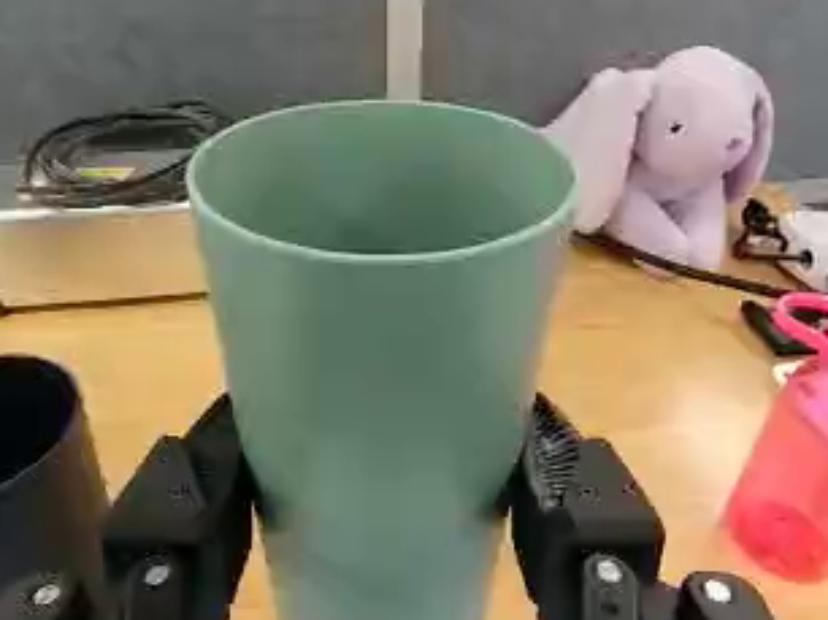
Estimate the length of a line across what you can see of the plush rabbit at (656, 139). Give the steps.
Real size ≈ 19.0 cm
Endpoints: (626, 244), (683, 49)
Apparent size = √((683 − 626)² + (244 − 49)²) = 203 px
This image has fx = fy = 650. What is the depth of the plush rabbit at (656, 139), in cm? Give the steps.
Depth = focal length × real size ÷ apparent size = 650 × 19.0 ÷ 203 = 60.8 cm
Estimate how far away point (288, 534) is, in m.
0.148
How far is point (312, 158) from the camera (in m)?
0.157
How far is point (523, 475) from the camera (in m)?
0.156
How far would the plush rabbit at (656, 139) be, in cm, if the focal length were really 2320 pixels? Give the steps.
Depth = focal length × real size ÷ apparent size = 2320 × 19.0 ÷ 203 = 217.1 cm
